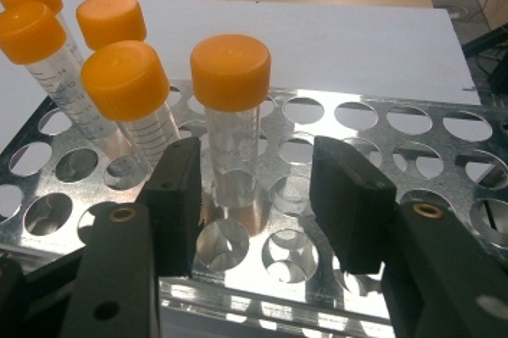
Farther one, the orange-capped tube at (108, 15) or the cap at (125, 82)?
The orange-capped tube.
